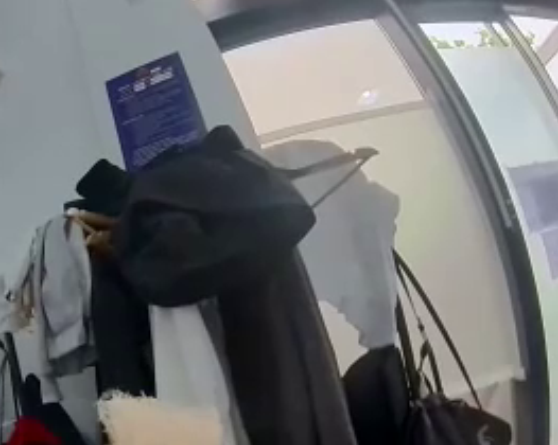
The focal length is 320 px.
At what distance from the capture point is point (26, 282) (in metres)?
0.615

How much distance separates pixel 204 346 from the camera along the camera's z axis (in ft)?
1.674

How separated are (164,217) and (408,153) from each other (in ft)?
4.401

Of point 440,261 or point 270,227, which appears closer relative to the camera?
point 270,227

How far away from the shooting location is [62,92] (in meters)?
1.168

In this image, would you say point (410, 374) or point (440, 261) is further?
point (440, 261)

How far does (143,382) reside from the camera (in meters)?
0.492

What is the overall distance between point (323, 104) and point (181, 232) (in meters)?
1.323

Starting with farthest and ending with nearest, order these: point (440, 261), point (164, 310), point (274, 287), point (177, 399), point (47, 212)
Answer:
point (440, 261)
point (47, 212)
point (274, 287)
point (164, 310)
point (177, 399)

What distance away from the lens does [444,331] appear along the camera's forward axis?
0.701 meters

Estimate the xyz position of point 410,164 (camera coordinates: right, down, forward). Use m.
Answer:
(0.588, -0.272, 1.544)

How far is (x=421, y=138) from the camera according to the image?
62.72 inches

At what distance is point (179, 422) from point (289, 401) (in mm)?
517

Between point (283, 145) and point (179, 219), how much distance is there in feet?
1.392

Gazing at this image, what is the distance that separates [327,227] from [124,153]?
0.744m

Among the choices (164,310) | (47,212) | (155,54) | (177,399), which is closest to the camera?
(177,399)

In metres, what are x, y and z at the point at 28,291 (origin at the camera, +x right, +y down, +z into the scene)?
(-0.602, 0.136, 0.610)

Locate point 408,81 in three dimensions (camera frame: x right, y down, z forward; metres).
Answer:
(0.667, -0.719, 1.716)

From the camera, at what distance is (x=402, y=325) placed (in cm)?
74.4

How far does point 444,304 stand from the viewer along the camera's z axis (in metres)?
1.340

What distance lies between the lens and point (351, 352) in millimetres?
756

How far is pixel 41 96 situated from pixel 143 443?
158.6cm

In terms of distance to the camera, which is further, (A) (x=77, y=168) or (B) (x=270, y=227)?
(A) (x=77, y=168)
